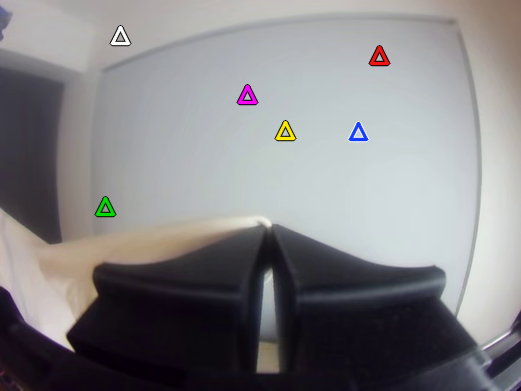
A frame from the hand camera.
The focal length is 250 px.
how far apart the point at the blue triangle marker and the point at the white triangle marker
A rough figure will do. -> Somewhere around 53 inches.
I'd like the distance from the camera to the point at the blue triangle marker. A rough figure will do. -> 29 inches.
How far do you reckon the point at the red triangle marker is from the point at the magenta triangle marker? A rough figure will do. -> Approximately 19 inches.
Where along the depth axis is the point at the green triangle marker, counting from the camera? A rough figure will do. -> 46 inches, roughly.
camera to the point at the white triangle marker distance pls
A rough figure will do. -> Close to 41 inches.
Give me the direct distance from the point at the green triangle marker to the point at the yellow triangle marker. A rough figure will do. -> Looks like 41 inches.
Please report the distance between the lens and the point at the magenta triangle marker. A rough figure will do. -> 33 inches or so.
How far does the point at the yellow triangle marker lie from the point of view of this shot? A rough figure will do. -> It's about 32 inches away.
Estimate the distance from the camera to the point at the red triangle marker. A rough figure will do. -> 27 inches.
